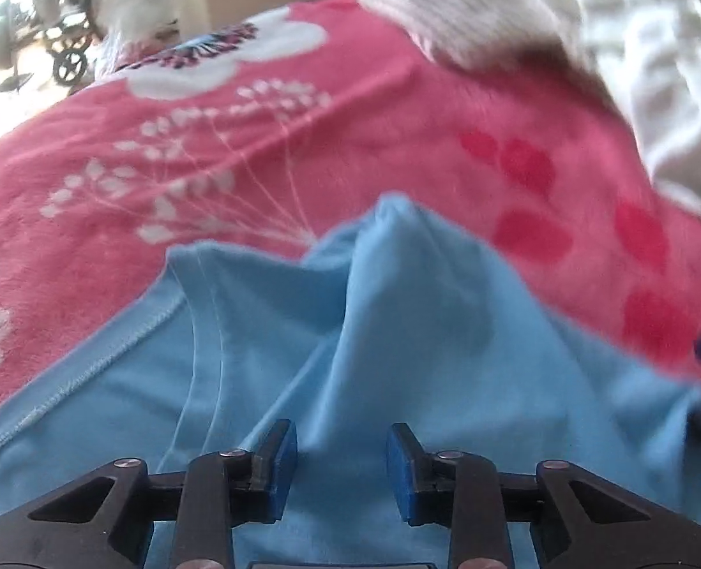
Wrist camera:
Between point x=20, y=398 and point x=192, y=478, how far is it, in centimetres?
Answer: 15.8
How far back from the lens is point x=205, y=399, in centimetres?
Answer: 18.2
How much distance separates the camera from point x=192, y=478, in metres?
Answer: 0.085
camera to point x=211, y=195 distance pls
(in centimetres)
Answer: 26.3
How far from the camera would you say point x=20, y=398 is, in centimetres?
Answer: 18.1
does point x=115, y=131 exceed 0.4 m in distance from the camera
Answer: no
